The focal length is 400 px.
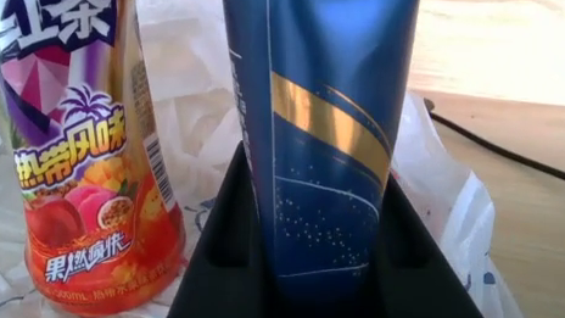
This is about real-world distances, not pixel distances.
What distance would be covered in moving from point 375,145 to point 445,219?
97mm

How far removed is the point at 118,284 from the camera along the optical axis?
15.1 centimetres

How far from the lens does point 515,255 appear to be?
198mm

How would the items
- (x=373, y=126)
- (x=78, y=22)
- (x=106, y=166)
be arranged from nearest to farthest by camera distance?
1. (x=373, y=126)
2. (x=78, y=22)
3. (x=106, y=166)

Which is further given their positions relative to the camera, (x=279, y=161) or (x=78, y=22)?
(x=78, y=22)

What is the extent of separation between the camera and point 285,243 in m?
0.070

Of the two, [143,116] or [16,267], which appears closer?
[143,116]

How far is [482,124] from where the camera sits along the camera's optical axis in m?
0.315

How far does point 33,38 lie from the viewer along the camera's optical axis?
0.337 feet

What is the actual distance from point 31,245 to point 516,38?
37.6 cm

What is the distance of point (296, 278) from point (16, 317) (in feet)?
0.464

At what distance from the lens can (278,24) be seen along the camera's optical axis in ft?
0.163

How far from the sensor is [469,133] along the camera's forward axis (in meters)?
0.301

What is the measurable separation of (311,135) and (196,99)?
0.613 ft

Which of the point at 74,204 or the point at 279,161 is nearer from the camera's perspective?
the point at 279,161

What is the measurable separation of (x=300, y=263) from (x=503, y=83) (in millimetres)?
360

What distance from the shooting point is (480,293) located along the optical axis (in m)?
0.137

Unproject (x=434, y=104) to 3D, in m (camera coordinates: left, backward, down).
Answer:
(-0.131, -0.349, -0.047)

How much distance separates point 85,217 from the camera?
0.446ft

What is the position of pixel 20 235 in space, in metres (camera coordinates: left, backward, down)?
(0.123, -0.184, 0.036)

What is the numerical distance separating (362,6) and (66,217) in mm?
126

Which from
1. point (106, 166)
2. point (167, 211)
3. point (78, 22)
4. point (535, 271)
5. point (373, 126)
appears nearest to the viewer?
point (373, 126)

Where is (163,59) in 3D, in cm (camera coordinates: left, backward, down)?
(6.3, -21.0, -5.3)
